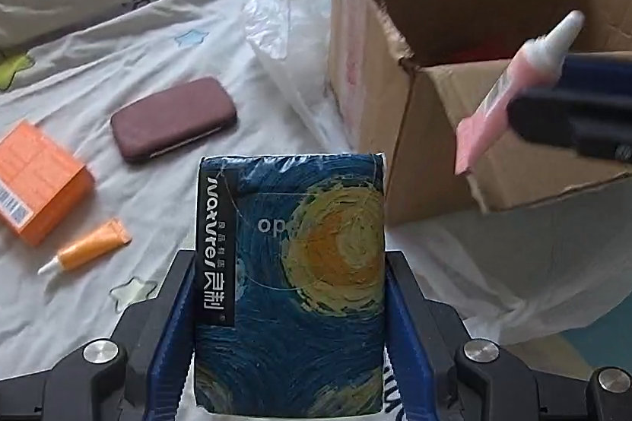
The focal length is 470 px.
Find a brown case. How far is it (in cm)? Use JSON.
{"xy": [185, 113], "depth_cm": 39.1}
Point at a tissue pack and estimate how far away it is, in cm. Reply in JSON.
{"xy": [287, 298], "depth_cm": 9.9}
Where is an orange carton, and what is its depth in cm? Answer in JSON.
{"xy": [30, 178], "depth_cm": 32.9}
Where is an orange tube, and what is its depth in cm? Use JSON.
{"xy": [109, 236], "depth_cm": 32.3}
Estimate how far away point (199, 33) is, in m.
0.48
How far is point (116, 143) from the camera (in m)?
0.37
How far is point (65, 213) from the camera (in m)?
0.33
